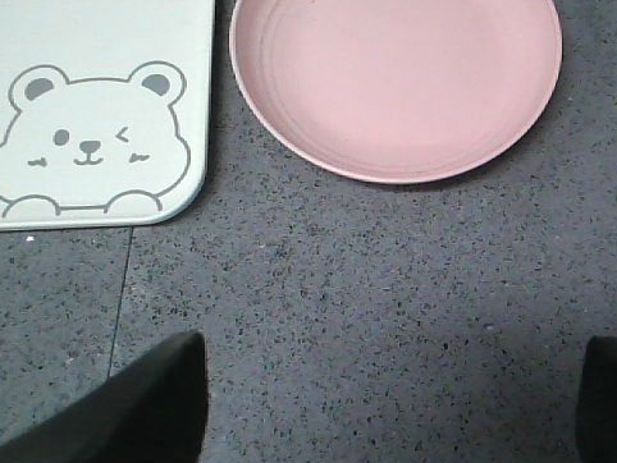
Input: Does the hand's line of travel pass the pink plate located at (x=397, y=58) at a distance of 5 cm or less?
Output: Yes.
